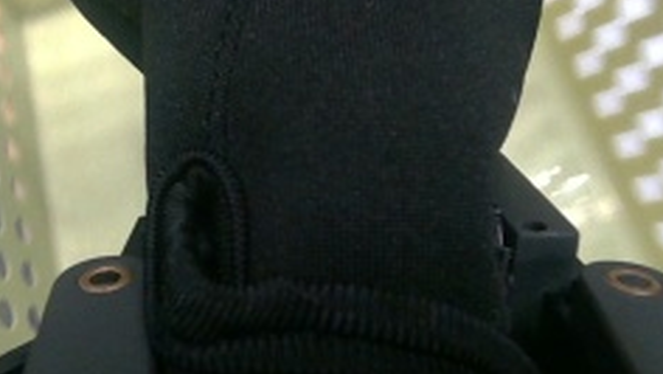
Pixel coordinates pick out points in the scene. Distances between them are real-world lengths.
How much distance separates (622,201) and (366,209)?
164mm

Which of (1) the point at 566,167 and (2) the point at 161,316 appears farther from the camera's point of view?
(1) the point at 566,167

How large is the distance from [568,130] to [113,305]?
0.605ft

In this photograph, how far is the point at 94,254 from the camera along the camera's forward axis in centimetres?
20.4

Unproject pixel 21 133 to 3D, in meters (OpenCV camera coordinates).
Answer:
(-0.109, -0.019, 0.208)

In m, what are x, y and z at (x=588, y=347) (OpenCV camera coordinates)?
(0.030, 0.019, 0.073)

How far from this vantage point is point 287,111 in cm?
7.0

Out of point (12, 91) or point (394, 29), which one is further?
point (12, 91)

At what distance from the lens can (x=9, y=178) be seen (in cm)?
19.2

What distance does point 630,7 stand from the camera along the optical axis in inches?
7.00

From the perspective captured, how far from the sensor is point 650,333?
70mm

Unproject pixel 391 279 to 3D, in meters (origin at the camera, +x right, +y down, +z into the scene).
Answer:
(0.007, 0.010, 0.068)

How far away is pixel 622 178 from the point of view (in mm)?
202

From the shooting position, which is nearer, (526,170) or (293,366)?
(293,366)

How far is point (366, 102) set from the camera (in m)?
0.070

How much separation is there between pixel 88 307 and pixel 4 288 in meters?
0.120

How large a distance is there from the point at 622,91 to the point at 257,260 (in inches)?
6.27

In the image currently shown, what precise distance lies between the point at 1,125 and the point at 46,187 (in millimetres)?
27

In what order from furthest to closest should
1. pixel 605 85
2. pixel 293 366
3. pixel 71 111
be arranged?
pixel 71 111 → pixel 605 85 → pixel 293 366

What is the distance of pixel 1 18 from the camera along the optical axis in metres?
0.220

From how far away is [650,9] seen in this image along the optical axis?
0.558 feet

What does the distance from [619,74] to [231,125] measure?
0.155 meters

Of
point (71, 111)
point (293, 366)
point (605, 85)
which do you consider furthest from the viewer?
point (71, 111)
